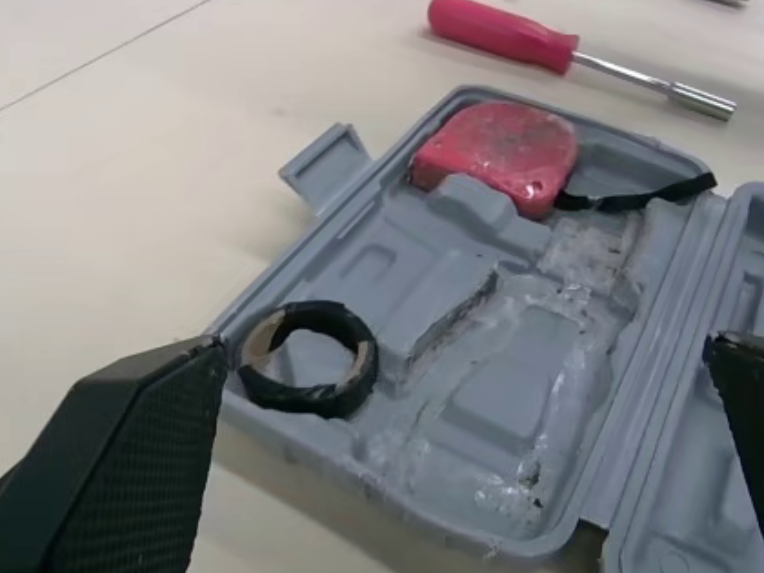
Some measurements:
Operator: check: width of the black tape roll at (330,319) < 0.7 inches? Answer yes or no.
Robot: no
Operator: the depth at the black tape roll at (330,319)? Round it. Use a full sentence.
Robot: From where the picture was taken, the black tape roll at (330,319) is about 9 inches away.
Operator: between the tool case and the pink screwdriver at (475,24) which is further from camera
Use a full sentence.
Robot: Between the tool case and the pink screwdriver at (475,24), the object deeper in the scene is the pink screwdriver.
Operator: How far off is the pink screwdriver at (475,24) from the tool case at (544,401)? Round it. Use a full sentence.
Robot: The straight-line distance between the tool case at (544,401) and the pink screwdriver at (475,24) is 10 inches.
